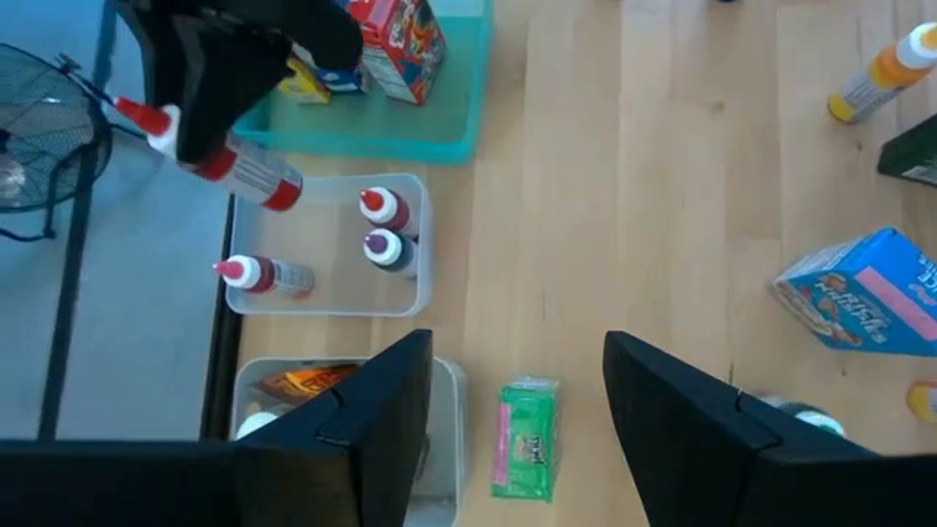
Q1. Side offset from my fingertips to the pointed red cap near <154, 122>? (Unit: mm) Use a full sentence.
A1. The left-right offset of the pointed red cap near <154, 122> with respect to the end effector is 185 millimeters left.

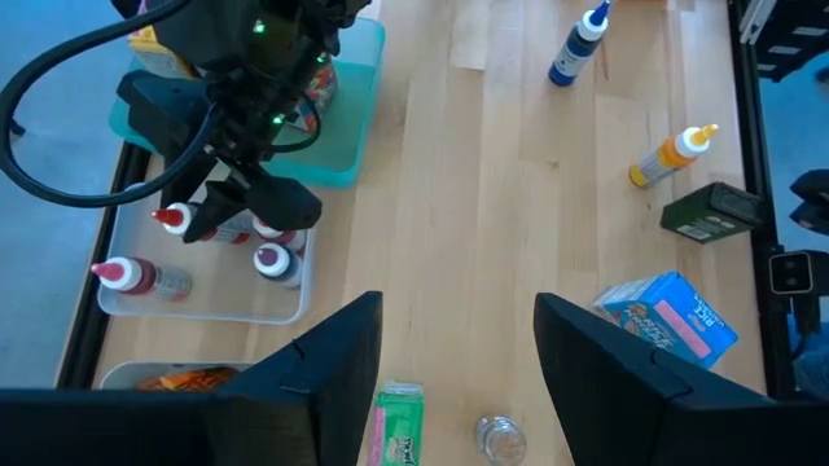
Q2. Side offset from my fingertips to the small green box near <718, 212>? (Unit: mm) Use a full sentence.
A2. The left-right offset of the small green box near <718, 212> with respect to the end effector is 288 millimeters right.

